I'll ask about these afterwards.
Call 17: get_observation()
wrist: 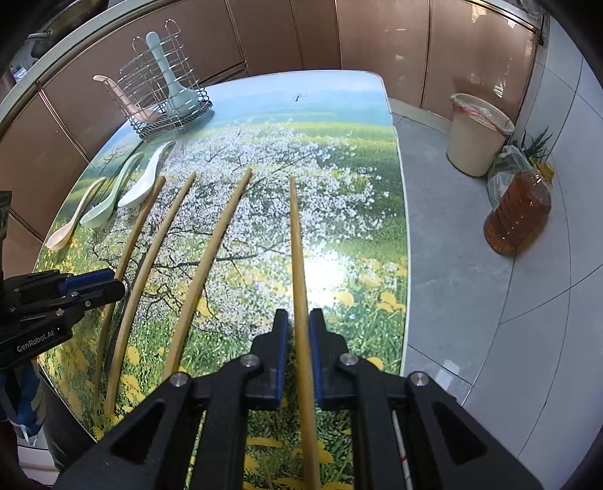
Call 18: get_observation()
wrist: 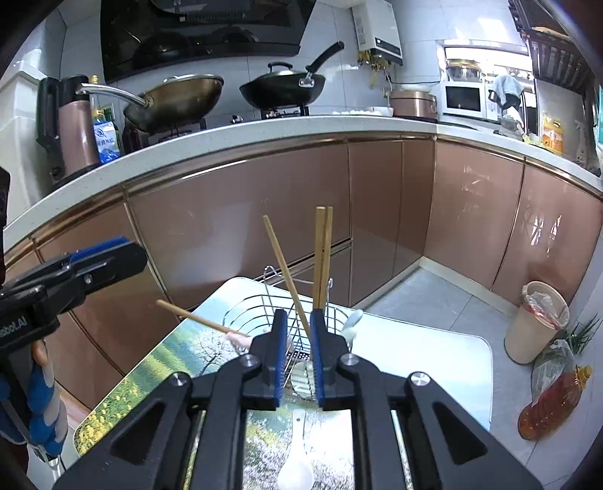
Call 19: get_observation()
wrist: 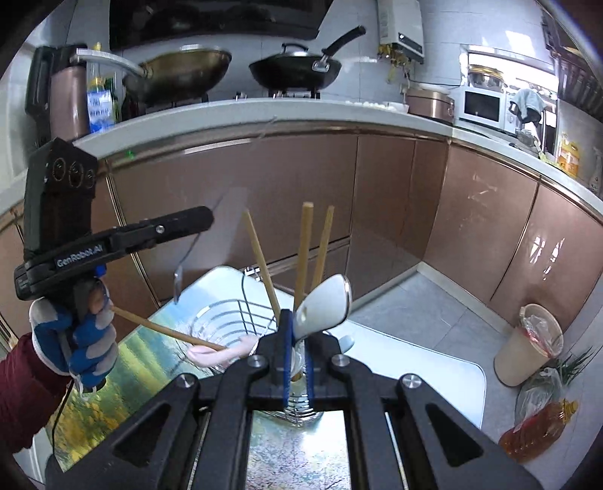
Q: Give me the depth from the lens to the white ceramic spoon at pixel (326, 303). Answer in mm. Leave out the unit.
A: 74
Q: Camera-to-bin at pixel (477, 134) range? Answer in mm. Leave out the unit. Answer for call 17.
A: 544
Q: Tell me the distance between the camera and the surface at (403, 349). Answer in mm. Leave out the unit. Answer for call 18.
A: 332
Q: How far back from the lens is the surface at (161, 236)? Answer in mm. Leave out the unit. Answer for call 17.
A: 175
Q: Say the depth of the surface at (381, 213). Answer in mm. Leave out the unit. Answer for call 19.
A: 723
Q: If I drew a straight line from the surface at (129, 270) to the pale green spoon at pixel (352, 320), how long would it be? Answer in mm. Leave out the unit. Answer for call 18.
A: 194
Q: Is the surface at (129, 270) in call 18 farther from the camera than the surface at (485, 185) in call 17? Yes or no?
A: no
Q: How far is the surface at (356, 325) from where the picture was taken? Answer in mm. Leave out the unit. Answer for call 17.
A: 123
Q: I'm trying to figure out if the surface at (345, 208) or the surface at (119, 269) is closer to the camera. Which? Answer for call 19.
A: surface at (119, 269)
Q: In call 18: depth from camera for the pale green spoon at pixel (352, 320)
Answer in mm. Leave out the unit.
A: 216
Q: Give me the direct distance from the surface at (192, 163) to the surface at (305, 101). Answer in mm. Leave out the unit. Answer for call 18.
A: 517
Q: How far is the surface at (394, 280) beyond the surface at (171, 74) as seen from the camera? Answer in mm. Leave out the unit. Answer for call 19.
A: 676
